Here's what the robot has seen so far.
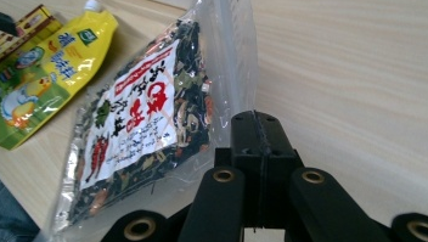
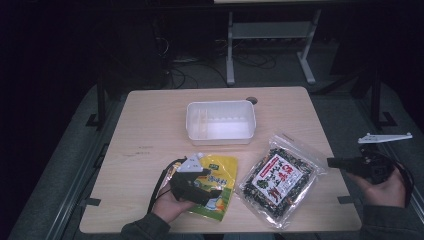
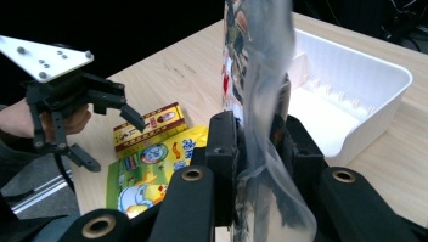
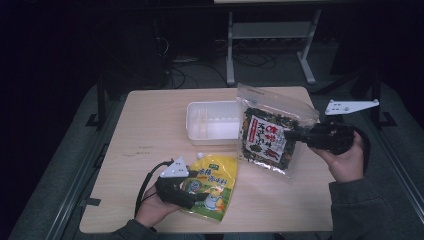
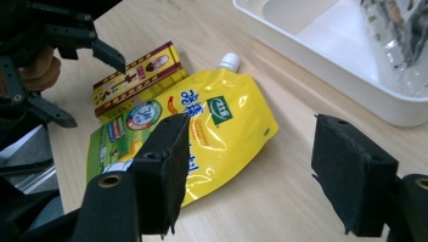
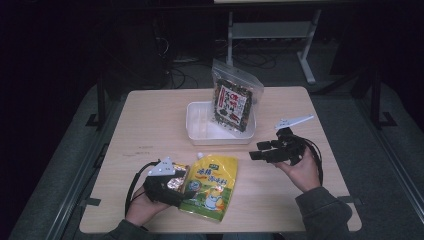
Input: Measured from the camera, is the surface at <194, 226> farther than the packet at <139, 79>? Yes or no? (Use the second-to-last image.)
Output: no
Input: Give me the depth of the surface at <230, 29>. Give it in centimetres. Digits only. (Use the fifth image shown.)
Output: 35.0
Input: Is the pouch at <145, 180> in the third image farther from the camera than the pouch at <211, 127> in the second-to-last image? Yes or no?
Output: yes
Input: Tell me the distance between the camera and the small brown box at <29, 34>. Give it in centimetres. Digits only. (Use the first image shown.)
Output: 38.9
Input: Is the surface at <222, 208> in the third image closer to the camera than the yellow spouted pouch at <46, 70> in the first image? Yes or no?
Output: yes
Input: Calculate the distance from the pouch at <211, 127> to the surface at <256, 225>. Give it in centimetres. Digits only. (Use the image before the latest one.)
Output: 9.6
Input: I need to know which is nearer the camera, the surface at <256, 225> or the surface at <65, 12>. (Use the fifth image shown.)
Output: surface at <256, 225>
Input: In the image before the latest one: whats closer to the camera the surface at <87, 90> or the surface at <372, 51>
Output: surface at <372, 51>
